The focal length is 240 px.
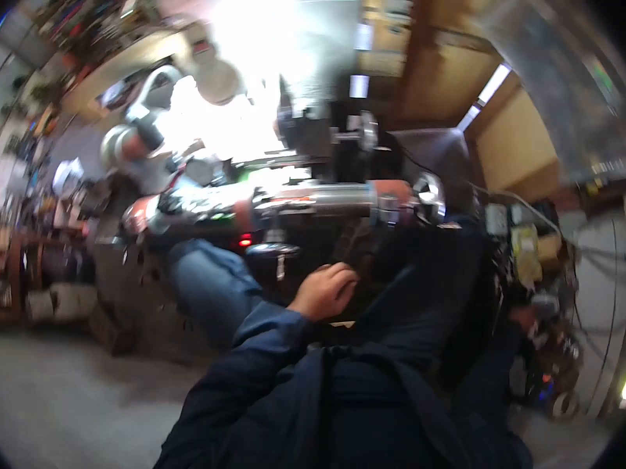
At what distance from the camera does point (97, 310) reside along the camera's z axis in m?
1.10

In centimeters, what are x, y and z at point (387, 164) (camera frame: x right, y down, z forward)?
(28.9, -27.2, 87.9)

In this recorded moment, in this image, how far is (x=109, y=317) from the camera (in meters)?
1.09

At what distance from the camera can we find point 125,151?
440 millimetres

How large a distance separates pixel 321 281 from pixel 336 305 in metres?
0.06

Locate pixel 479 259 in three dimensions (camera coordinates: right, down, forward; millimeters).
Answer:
(454, 64, 540)

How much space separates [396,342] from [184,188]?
574mm

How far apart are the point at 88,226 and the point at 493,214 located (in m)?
2.41

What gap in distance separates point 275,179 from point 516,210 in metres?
0.73

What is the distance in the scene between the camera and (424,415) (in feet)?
0.83

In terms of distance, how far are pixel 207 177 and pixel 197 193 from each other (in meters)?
0.19

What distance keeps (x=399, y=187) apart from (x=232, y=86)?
300mm

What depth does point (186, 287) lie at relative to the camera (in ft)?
1.49

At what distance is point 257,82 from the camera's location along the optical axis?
526mm

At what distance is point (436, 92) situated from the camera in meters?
0.87

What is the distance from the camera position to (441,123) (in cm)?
104.7

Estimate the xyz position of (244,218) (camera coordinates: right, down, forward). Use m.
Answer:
(-0.117, -0.029, 0.406)

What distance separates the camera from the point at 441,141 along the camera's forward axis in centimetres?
105.2
